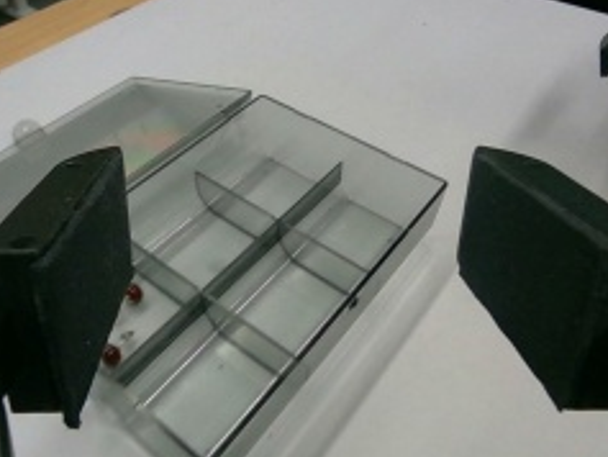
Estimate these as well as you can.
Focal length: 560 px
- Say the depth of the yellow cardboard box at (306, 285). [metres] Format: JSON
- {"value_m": null}
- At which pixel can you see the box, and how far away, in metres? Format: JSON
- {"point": [278, 275], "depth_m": 0.30}
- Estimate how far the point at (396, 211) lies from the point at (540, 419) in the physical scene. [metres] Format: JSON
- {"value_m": 0.13}
